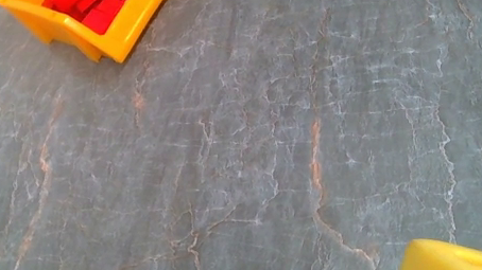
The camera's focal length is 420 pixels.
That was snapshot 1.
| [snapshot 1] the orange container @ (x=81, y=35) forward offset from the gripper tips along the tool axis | 30.7 centimeters |
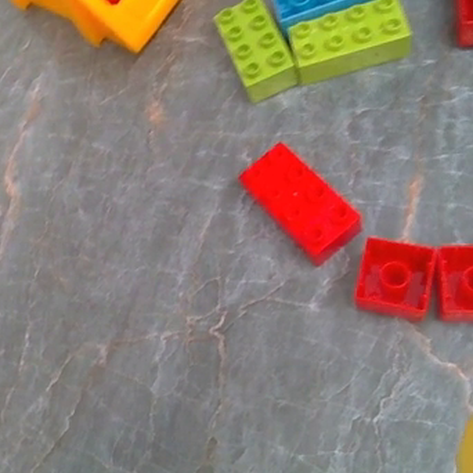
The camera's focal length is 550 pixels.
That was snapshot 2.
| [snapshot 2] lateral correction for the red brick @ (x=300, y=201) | right |
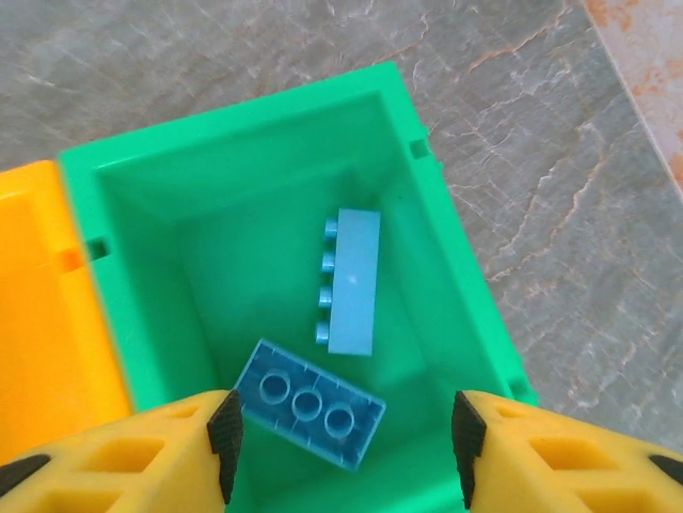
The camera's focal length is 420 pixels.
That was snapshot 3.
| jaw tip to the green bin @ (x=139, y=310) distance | 7.7 centimeters |
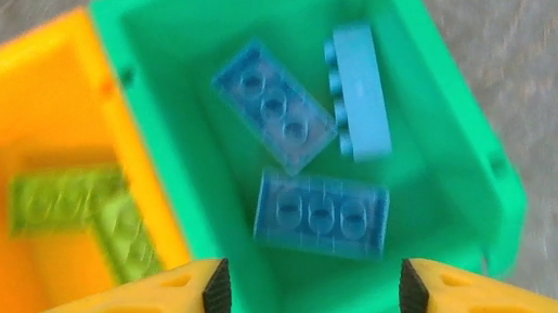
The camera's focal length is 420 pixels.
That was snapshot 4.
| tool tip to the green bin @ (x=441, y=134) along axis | 9.4 centimeters |
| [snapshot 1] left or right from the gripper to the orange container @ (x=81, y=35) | left |
